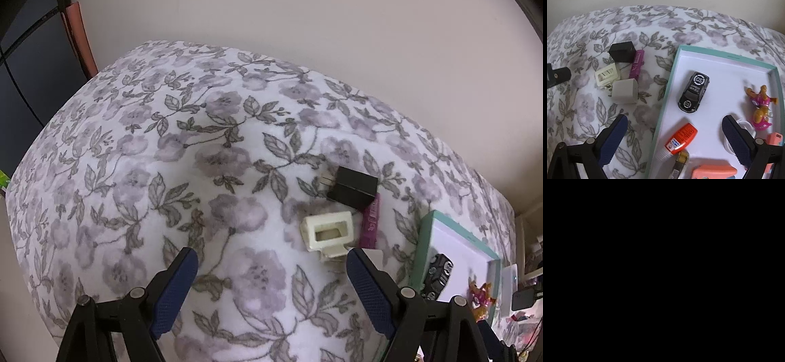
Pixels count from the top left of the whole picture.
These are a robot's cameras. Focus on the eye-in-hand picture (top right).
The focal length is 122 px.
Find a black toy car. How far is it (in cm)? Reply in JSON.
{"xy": [694, 92], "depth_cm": 18.8}
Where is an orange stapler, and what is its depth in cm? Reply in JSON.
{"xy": [713, 175], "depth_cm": 12.9}
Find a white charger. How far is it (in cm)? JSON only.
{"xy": [625, 91], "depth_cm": 19.7}
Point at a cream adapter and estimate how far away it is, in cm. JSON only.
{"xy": [607, 74], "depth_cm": 21.8}
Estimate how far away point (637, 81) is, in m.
0.234
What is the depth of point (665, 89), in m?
0.225
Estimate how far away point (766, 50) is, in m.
0.266
